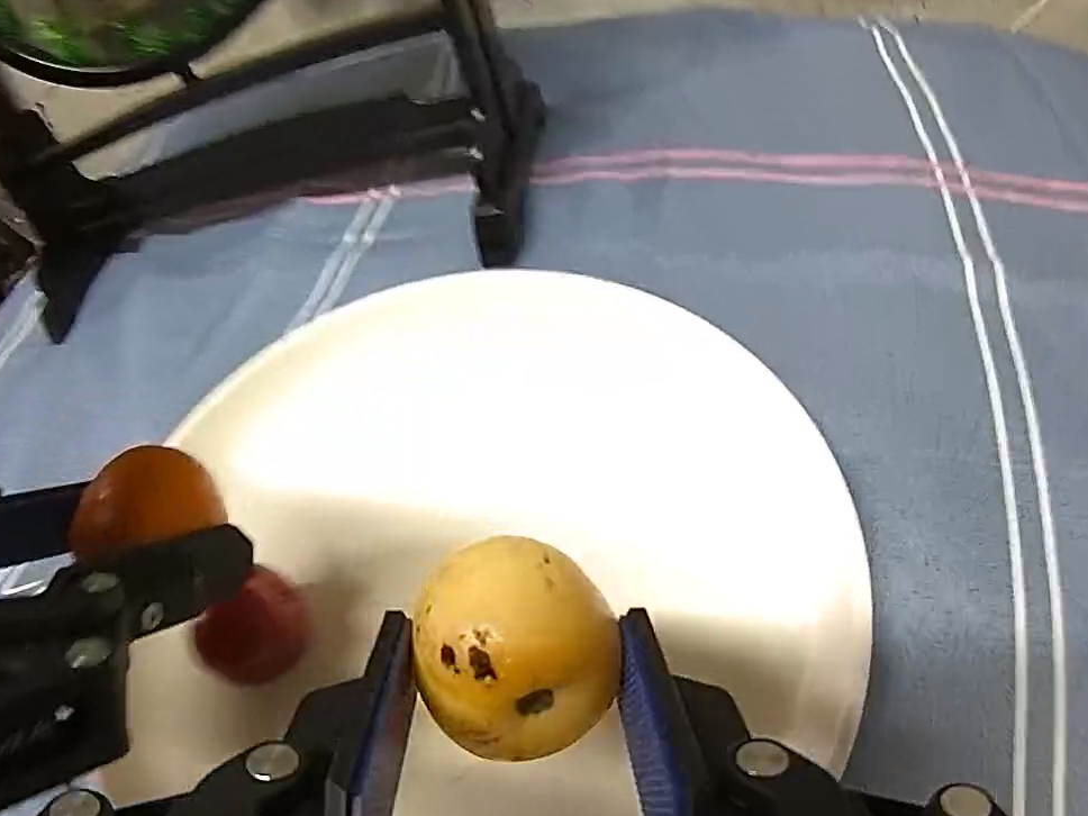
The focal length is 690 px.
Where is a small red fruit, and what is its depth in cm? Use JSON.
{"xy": [251, 636], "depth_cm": 19.0}
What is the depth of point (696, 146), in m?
0.314
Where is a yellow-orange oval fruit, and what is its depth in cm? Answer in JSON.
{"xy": [514, 636], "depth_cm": 10.0}
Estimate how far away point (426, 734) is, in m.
0.194
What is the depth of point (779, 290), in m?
0.250
